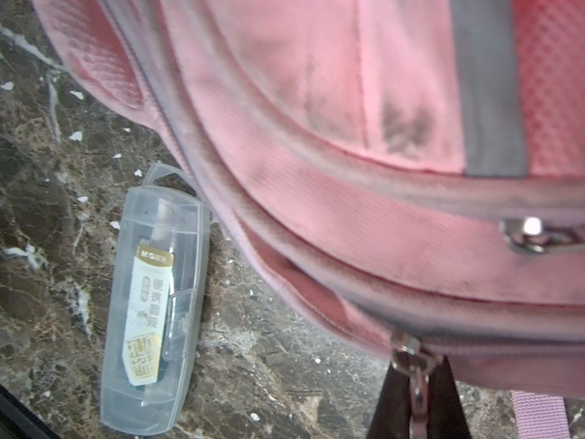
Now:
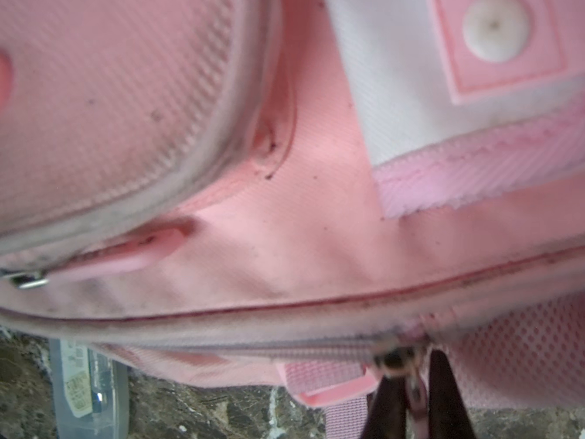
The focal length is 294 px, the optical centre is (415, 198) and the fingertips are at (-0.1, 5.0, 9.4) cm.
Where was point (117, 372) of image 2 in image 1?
[190, 340]
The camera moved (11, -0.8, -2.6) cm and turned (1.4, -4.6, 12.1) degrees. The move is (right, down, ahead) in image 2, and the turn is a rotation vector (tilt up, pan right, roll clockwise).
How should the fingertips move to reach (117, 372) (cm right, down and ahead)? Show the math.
Same point in image 1: (190, 340)
Lens distortion: small
Corrected for the turn = (190, 340) rotated by (-1.4, 4.6, -12.1) degrees = (256, 381)
Disparity in x = 256 - 117 = 139 px
Pixels from centre = 256 - 415 = -159 px
Depth = (focal length * move right - pixels from centre * move ahead) / disparity = (294 * 11 - (-159) * (-2.6)) / 139 = (3234 - 413.4) / 139 = 2820.6 / 139 = 20.3 cm
Right of the camera ~ -20.7 cm
Down from the camera ~ 11.2 cm
From the fingertips = (right, down, depth) - fingertips = (-20.7, 11.2, 20.3) - (-0.1, 5.0, 9.4) = (-20.6, 6.2, 10.9) cm
Between the fingers? no
